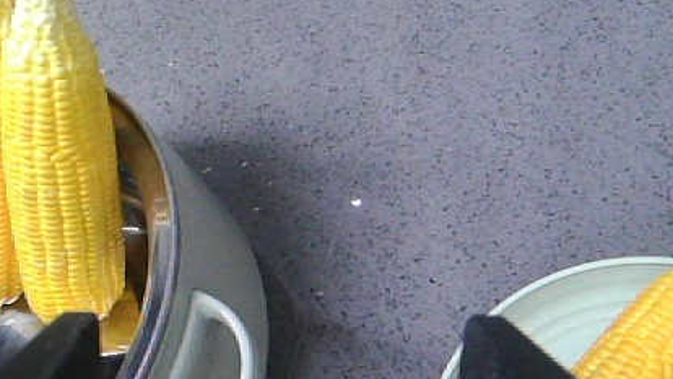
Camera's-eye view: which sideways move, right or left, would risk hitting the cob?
right
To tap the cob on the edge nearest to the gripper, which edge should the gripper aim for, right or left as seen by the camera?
left
